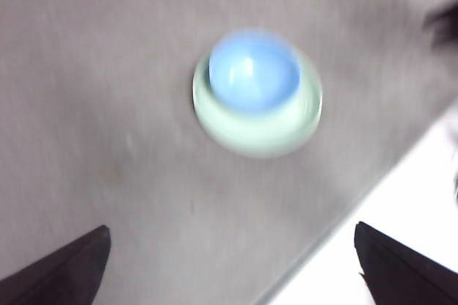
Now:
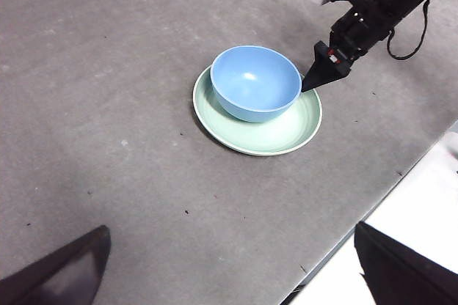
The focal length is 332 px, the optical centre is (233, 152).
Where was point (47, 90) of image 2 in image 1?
[48, 89]
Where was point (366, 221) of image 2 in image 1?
[360, 211]
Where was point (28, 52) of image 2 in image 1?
[24, 46]
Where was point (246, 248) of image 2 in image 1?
[247, 242]
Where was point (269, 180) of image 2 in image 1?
[268, 174]
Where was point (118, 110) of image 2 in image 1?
[120, 107]
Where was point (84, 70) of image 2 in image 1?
[81, 64]
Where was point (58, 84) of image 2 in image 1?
[58, 82]
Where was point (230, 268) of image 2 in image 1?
[233, 261]
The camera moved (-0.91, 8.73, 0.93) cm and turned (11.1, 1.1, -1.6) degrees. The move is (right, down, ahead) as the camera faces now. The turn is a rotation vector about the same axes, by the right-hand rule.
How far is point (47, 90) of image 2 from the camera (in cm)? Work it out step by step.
In image 1: (48, 89)
Lens distortion: small
Without the rotation = (48, 89) rotated by (-11.1, -1.1, 1.6) degrees = (44, 149)
Parallax in y = 149 - 90 = 59 px
Pixels from centre = 149 - 152 = -3 px
Depth = (focal length * move down - pixels from centre * move ahead) / parallax = (332 * 8.73 - (-3) * 0.93) / 59 = (2898.36 - (-2.79)) / 59 = 2901.15 / 59 = 49.2 cm
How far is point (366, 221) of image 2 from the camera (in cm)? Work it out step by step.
In image 1: (360, 211)
Lens distortion: small
Without the rotation = (360, 211) rotated by (-11.1, -1.1, 1.6) degrees = (357, 284)
Parallax in y = 284 - 221 = 63 px
Pixels from centre = 284 - 152 = 132 px
Depth = (focal length * move down - pixels from centre * move ahead) / parallax = (332 * 8.73 - 132 * 0.93) / 63 = (2898.36 - 122.76) / 63 = 2775.6 / 63 = 44.1 cm
